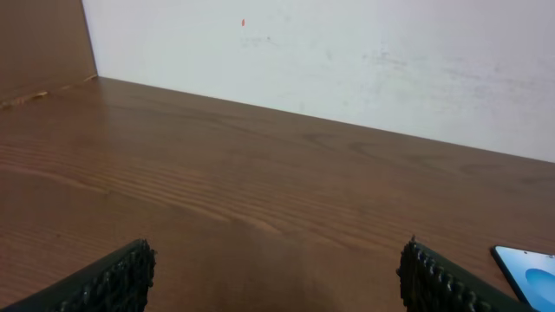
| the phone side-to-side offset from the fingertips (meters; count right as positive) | 0.279 |
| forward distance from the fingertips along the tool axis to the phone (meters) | 0.159 |
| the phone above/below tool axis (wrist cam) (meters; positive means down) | 0.177 |
